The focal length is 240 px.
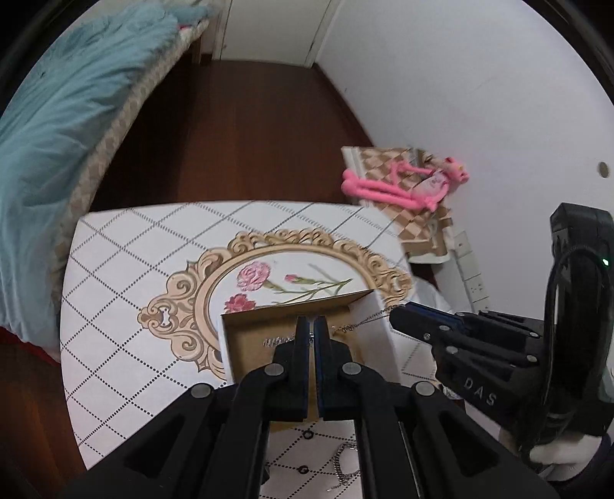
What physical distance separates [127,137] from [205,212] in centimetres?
108.6

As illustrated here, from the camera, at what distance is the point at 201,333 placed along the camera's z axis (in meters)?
0.25

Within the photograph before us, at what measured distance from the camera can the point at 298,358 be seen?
0.289 ft

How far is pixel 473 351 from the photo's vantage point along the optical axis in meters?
0.10

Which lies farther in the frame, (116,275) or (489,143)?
(489,143)

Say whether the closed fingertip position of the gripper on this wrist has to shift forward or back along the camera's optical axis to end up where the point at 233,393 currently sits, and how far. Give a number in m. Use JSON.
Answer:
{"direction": "back", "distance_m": 0.060}

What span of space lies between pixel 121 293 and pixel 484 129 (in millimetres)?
1046

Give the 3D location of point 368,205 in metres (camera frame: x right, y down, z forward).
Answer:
(0.199, -0.185, 0.761)

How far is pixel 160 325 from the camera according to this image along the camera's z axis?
0.24m

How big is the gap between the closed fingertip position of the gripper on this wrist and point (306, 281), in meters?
0.19

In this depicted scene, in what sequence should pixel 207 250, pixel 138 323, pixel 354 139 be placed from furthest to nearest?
pixel 354 139
pixel 207 250
pixel 138 323

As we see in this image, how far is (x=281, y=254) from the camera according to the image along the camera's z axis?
327 mm

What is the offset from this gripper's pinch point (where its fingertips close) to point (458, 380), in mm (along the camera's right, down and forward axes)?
(67, 19, -50)

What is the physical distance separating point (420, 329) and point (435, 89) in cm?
105.8

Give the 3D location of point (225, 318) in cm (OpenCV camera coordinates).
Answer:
(-8.3, 5.6, 21.8)

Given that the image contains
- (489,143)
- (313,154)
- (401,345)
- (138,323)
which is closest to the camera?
(138,323)

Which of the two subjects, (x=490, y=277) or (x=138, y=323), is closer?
(x=138, y=323)

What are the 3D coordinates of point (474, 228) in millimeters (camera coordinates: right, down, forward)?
(596, -119, 692)

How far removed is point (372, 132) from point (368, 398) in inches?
55.29

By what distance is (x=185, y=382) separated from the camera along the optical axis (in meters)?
0.22

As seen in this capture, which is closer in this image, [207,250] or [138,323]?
[138,323]

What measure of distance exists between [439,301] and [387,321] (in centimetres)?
62.8

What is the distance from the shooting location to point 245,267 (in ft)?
1.00

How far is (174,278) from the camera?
0.27m

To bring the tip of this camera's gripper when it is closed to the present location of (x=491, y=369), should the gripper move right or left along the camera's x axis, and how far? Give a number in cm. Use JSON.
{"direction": "right", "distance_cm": 9.2}

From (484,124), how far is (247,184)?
958 millimetres

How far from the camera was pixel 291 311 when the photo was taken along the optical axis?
256mm
